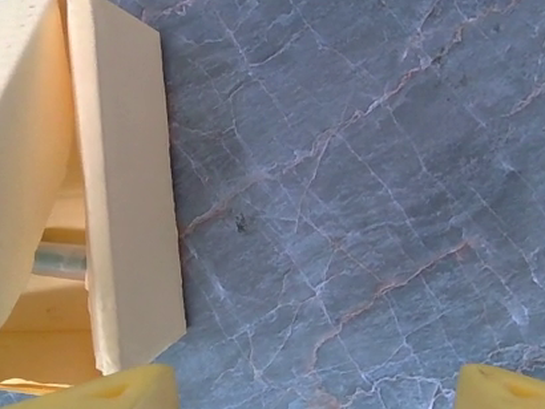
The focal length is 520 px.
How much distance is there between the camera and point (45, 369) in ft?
0.55

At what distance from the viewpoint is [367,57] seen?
15.1cm

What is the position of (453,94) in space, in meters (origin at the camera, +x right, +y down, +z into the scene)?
(0.051, -0.031, 0.143)

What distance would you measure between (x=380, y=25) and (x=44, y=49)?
0.09 m

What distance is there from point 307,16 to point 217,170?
56 mm

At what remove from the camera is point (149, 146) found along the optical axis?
163 millimetres

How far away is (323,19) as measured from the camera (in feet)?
0.51

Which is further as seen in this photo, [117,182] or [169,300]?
[169,300]

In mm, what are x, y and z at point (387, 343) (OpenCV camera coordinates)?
(34, 42, 154)

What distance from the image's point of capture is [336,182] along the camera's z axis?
15.7 cm

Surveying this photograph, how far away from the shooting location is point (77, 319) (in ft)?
0.62

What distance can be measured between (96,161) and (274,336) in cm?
7.7

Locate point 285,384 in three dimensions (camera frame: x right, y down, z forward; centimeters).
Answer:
(0.4, 5.7, 16.7)

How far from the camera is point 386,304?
15.4 centimetres

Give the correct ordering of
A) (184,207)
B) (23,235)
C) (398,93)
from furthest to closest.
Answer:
1. (184,207)
2. (398,93)
3. (23,235)

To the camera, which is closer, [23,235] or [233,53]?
[23,235]

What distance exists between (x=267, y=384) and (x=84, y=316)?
69 mm

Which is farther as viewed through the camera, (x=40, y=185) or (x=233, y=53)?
(x=233, y=53)

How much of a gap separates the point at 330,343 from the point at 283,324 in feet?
0.05

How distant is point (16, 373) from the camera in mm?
165

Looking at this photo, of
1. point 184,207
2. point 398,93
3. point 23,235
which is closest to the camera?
point 23,235

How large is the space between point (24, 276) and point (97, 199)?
2.5 centimetres

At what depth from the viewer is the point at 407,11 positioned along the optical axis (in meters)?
0.15
